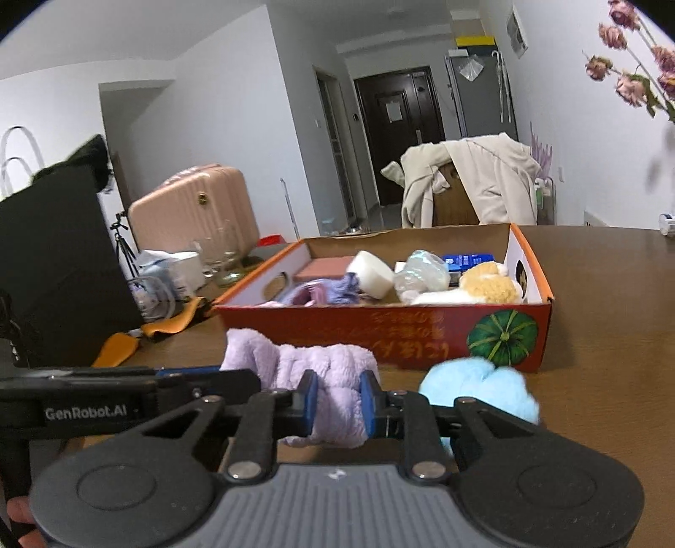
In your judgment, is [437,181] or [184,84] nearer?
[437,181]

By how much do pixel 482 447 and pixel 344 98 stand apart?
4.540 metres

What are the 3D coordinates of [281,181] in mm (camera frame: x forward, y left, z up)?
(2783, 553, 1156)

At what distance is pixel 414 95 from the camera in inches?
145.57

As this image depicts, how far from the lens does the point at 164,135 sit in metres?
2.872

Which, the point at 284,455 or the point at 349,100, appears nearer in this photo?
the point at 284,455

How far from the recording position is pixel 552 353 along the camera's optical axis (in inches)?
9.39

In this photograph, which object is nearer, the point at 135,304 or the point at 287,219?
the point at 135,304

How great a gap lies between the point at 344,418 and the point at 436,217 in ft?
3.546

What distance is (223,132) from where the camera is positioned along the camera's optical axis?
105.32 inches

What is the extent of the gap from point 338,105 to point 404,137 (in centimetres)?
113.1

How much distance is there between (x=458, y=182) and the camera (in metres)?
1.020

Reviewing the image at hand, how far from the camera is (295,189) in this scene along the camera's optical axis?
9.130 ft

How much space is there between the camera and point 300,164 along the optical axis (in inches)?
104.33

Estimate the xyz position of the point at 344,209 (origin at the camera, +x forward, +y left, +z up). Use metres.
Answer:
(3.553, -0.051, 1.099)

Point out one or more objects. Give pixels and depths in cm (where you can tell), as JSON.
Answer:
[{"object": "light-blue fluffy ball", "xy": [480, 392]}, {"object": "lilac fluffy towel", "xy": [339, 376], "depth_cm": 14.8}, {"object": "white sponge", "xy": [373, 274], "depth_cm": 37.7}]

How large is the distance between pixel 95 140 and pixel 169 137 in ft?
11.102

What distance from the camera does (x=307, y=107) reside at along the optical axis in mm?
2712
